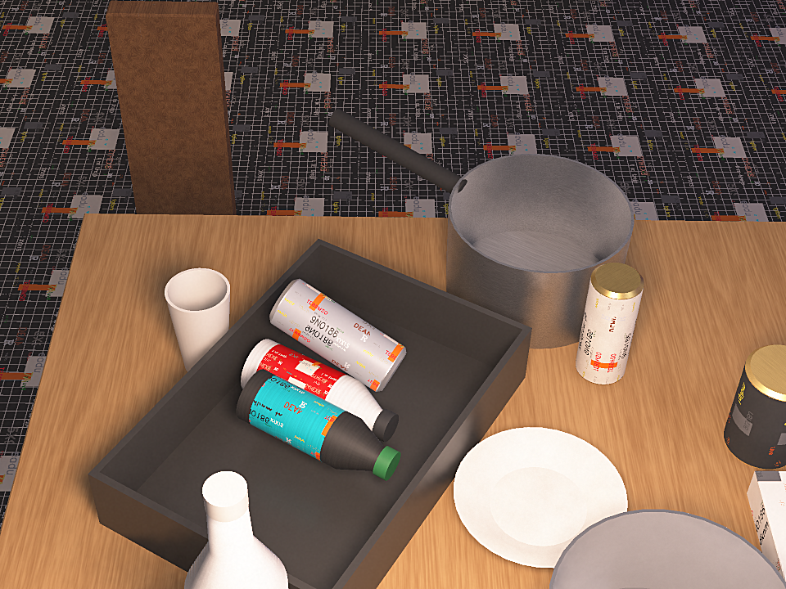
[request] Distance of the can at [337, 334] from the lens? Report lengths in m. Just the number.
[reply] 1.22
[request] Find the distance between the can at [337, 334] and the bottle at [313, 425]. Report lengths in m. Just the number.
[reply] 0.10
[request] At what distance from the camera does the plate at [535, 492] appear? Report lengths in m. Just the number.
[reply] 1.21
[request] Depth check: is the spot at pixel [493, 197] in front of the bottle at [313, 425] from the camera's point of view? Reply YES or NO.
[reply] NO
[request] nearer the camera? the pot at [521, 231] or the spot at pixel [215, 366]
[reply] spot at pixel [215, 366]
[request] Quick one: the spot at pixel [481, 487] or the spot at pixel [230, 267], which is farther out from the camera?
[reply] spot at pixel [230, 267]
